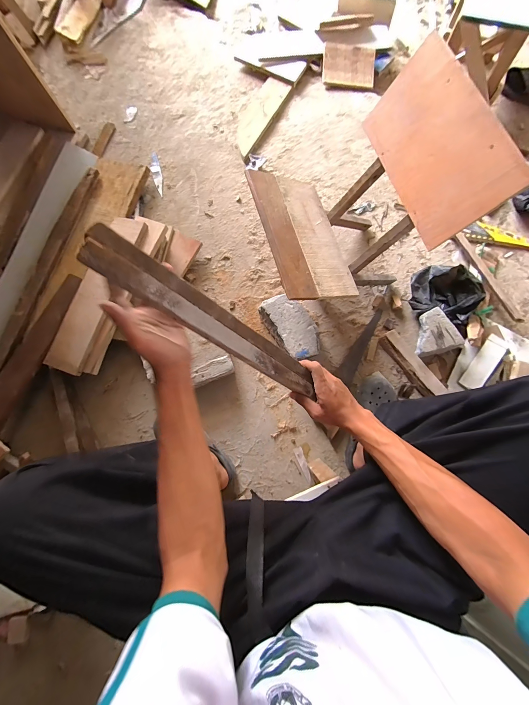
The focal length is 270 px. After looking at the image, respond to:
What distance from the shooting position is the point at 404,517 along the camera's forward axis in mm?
391

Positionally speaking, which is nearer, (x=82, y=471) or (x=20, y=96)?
(x=82, y=471)

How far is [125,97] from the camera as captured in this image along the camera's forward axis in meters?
1.027

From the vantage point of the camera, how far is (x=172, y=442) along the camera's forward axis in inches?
13.44

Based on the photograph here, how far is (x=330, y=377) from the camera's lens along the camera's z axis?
48.6cm

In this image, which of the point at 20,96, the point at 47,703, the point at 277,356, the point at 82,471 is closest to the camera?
the point at 82,471

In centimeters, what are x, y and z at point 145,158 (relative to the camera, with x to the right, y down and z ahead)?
(-43.2, -70.8, 96.9)

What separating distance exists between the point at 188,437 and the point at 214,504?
9.2 cm

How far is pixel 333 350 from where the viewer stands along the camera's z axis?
0.814 meters

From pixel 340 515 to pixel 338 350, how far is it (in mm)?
497

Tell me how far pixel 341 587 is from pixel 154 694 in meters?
0.217

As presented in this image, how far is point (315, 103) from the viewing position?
1.016 m

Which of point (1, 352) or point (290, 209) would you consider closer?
point (290, 209)

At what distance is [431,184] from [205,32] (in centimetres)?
128.2

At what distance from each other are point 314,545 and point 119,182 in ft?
3.730

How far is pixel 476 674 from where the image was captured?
0.221m

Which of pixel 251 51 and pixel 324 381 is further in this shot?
pixel 251 51

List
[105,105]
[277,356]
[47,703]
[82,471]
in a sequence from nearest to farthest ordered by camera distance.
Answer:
1. [82,471]
2. [277,356]
3. [47,703]
4. [105,105]

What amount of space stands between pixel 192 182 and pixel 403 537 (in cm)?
113.3

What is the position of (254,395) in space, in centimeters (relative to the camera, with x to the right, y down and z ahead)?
(-2.9, 12.7, 79.1)

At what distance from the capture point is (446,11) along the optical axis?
3.768 ft

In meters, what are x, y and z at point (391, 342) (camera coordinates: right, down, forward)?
(0.375, -0.031, 0.783)

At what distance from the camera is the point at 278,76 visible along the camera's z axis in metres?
1.015
